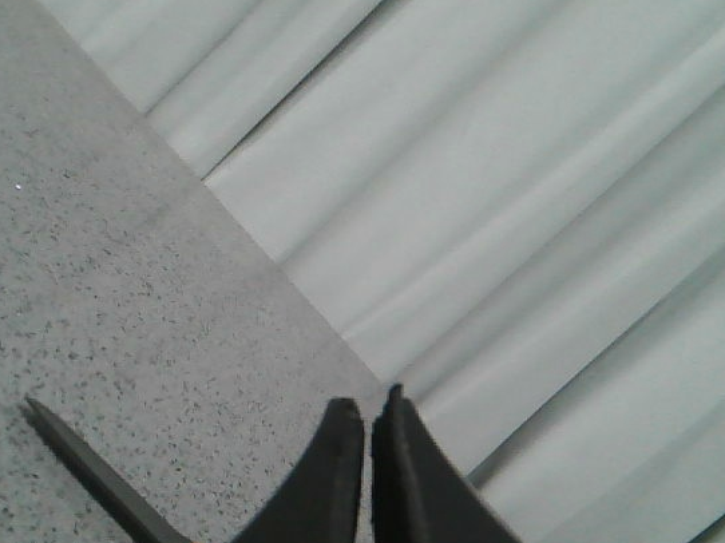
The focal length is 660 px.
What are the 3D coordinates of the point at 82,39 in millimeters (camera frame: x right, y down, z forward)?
(-239, -198, 567)

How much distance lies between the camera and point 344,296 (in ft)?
2.12

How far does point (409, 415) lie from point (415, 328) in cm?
53.6

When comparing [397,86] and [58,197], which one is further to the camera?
[397,86]

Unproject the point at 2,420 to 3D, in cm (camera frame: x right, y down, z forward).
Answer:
(-11.6, 4.8, 21.7)

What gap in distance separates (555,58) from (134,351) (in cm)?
47.3

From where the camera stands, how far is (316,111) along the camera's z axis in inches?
22.89

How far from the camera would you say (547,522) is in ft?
2.29

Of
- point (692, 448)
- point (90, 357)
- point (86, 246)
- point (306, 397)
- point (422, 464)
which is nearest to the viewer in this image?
point (422, 464)

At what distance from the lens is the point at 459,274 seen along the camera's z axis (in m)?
0.62

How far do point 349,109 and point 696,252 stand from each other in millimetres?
354

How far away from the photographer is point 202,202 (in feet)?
1.82

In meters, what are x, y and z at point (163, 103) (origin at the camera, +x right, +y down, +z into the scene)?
(-0.177, -0.150, 0.590)

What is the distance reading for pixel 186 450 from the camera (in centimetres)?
29.3

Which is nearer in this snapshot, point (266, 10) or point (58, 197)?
point (58, 197)

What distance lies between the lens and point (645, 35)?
0.59 meters

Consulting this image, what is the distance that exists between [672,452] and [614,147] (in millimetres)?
322

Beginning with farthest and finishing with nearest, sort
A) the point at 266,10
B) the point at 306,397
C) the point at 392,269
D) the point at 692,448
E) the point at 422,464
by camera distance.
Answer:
the point at 692,448, the point at 392,269, the point at 266,10, the point at 306,397, the point at 422,464

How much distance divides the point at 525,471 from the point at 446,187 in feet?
1.02

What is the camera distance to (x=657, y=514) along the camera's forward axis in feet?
2.46

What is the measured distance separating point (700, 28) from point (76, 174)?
1.733 ft

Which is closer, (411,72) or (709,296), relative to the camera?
(411,72)

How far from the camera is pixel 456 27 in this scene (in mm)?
564
